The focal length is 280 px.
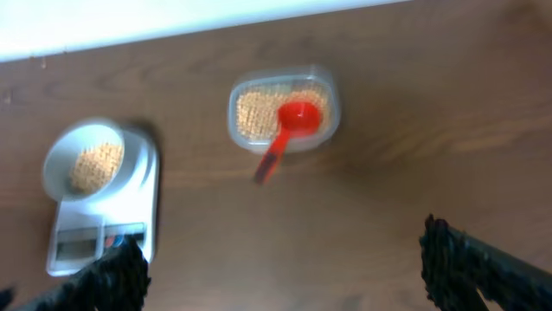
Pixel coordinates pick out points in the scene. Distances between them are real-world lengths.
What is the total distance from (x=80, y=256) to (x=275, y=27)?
53.4cm

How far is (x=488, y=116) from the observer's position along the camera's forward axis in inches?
18.25

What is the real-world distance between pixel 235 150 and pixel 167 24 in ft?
1.045

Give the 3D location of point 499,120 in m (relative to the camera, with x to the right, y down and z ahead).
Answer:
(0.366, -0.057, 0.458)

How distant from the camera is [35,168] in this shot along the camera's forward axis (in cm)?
48.4

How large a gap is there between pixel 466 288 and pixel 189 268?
397 mm

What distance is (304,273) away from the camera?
38.7 cm

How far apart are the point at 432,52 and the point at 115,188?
0.592m

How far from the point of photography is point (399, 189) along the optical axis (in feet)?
1.391

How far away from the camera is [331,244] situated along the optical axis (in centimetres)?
39.9

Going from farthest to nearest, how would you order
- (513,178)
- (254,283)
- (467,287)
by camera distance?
(513,178) > (254,283) > (467,287)

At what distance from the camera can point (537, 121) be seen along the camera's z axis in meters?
0.452

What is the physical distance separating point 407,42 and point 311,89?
25.3cm

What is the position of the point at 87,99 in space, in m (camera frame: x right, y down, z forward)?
(-0.368, -0.110, 0.541)

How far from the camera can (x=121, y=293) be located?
8.5cm

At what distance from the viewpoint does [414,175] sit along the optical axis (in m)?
0.431

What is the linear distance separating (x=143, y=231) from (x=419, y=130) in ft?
1.507

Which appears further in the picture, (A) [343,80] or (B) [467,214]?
(A) [343,80]

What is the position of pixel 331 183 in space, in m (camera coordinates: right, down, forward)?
(0.086, 0.043, 0.436)

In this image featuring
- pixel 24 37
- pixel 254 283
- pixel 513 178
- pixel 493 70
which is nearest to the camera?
pixel 254 283

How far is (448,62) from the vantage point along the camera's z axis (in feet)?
1.692

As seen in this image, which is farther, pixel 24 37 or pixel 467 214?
pixel 24 37

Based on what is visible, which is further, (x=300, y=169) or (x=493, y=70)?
(x=493, y=70)
